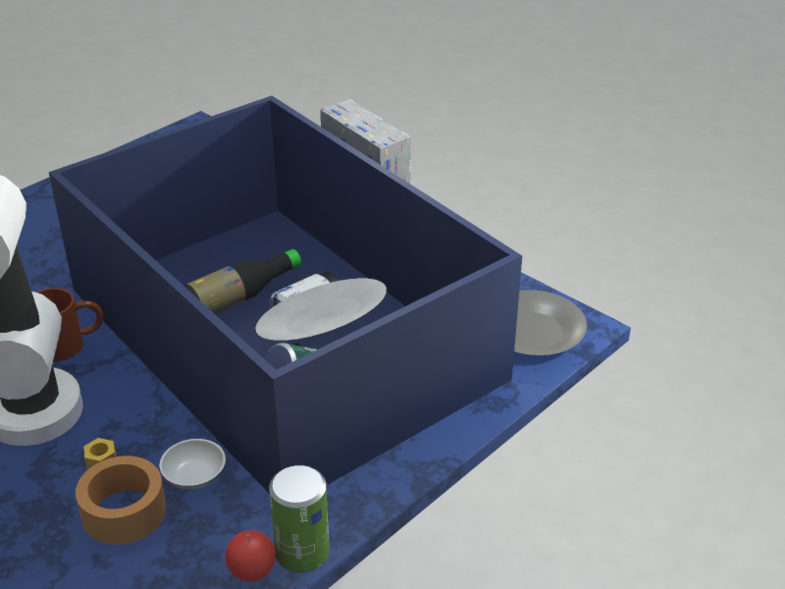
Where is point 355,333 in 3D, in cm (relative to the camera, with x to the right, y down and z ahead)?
(-4.5, 4.7, 136.6)

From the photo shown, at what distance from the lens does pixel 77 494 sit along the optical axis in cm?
138.5

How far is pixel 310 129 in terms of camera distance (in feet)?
5.872

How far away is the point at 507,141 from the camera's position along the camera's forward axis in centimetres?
392.7

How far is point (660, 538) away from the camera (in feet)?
8.170

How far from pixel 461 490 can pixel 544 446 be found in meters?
0.253

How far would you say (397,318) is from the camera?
1391 mm

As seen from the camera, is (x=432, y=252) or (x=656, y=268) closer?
(x=432, y=252)

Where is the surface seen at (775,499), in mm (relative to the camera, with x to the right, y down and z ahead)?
(884, 472, 2584)

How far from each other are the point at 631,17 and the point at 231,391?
382.6 cm

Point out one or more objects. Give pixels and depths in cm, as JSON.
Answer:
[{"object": "bowl", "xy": [192, 463], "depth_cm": 148.8}, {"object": "nut", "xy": [98, 449], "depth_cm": 150.2}]

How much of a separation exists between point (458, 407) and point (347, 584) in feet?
3.123

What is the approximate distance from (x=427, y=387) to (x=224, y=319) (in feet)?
1.303

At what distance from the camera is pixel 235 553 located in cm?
131.0

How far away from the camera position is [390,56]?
4.483 metres

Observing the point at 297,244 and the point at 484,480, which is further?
the point at 484,480

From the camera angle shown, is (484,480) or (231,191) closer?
(231,191)

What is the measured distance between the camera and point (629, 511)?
255.2 cm
